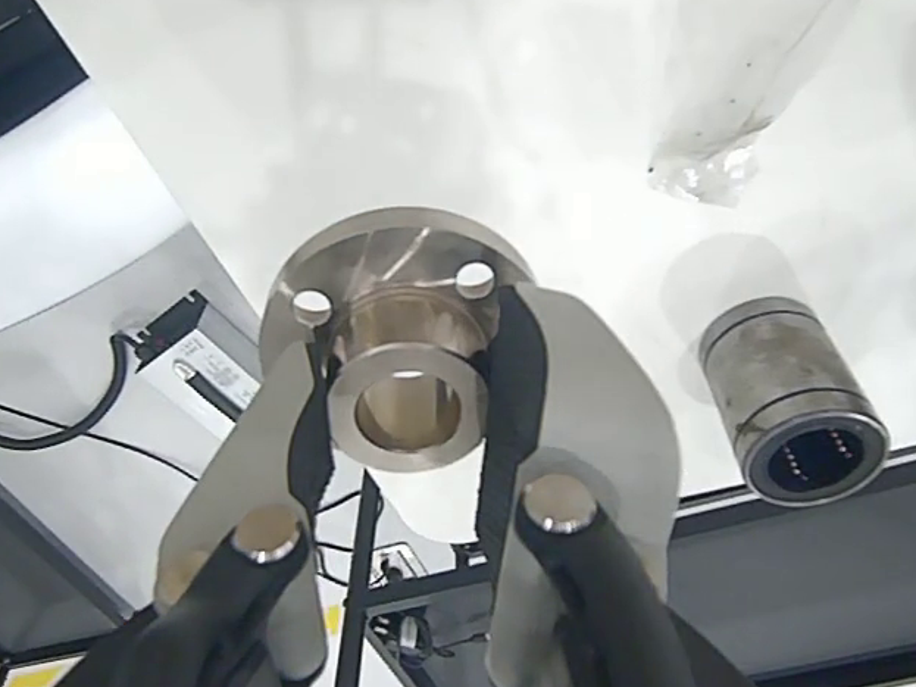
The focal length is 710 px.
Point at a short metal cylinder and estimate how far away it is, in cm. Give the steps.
Pixel: (769, 346)
Opposite edges: (731, 309), (840, 497)
Size in pixels = √((840 - 731)² + (497 - 309)²) = 217 px
True size ≈ 8.6 cm
Distance = focal length · true size / size in pixels = 710 · 8.6 / 217 = 28.1 cm
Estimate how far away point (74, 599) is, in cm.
137.4
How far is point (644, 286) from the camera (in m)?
0.296
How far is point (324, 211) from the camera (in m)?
0.285
